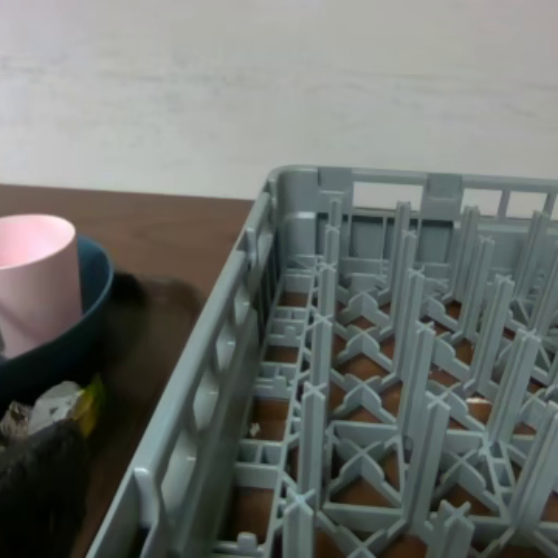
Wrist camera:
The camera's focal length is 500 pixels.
Does the end effector need a leftward or rightward shift to align with the pink cup?
=> left
